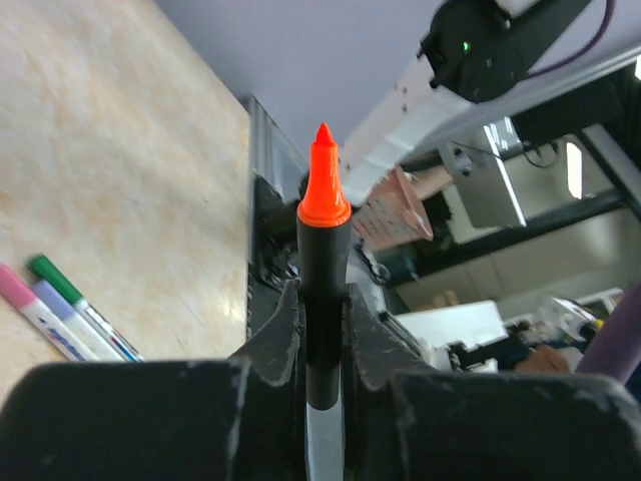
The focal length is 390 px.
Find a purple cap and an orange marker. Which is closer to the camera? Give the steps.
Purple cap: pixel (43, 290), depth ≈ 26.0 cm
Orange marker: pixel (324, 230), depth ≈ 10.9 cm
Compare the depths: 10.9 < 26.0
Answer: orange marker
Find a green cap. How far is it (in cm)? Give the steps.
Position in the image: (38, 265)
Edge pixels: (33, 257), (76, 301)
Span in the image = √((76 − 33)² + (301 − 257)²) = 62 px
Actual span ≈ 4.1 cm
Distance from the camera = focal length × actual span / span in the image = 390 × 4.1 / 62 = 25.8 cm
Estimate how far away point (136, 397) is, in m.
0.03
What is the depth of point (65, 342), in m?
0.26
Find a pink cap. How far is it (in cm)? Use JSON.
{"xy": [14, 290], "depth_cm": 24.6}
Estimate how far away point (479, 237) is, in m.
4.44
